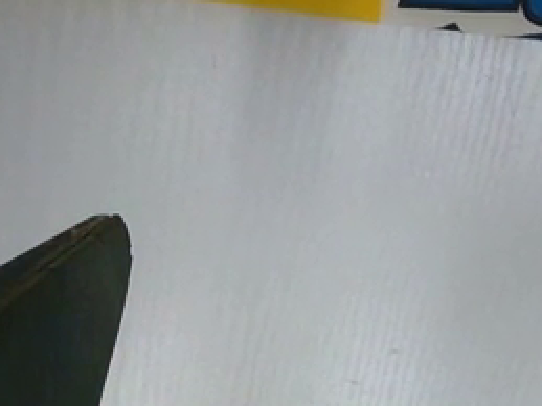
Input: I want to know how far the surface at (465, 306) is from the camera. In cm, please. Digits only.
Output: 26.2
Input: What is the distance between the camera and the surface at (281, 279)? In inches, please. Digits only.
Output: 9.9
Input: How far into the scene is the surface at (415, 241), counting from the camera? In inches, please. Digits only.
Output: 9.7
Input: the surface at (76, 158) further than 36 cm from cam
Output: no
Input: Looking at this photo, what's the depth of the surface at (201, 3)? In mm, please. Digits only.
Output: 202
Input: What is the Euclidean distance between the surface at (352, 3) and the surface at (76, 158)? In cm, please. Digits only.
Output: 8.4
